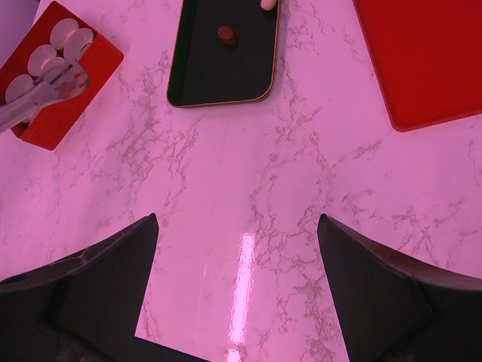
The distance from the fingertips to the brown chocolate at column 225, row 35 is 41.9 centimetres.
